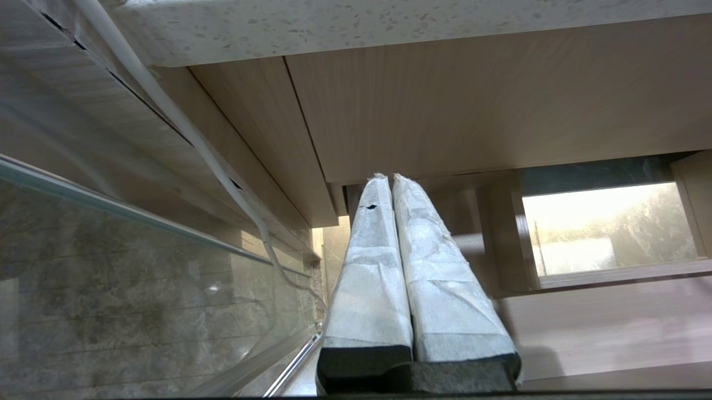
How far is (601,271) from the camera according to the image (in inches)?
21.76

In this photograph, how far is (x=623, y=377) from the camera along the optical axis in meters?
0.598

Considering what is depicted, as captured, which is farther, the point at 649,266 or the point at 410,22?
the point at 649,266

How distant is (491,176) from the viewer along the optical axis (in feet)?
2.002

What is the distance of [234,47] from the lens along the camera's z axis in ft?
0.546

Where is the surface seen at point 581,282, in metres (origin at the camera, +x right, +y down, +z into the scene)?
(0.345, 0.126, 0.552)

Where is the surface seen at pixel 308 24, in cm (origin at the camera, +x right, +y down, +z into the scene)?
(-2.0, -7.5, 15.8)

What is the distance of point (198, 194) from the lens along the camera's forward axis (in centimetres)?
30.2

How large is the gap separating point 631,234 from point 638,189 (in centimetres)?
9.9

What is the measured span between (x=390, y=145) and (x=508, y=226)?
33.3 cm

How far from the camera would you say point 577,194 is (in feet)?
2.414

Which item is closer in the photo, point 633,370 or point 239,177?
point 239,177

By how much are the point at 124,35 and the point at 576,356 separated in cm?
76.3

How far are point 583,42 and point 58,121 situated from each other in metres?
0.292

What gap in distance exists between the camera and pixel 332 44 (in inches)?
6.68

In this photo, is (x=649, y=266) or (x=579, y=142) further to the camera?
(x=649, y=266)

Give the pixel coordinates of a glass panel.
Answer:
(110, 279)

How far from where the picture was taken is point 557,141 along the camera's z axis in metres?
0.405
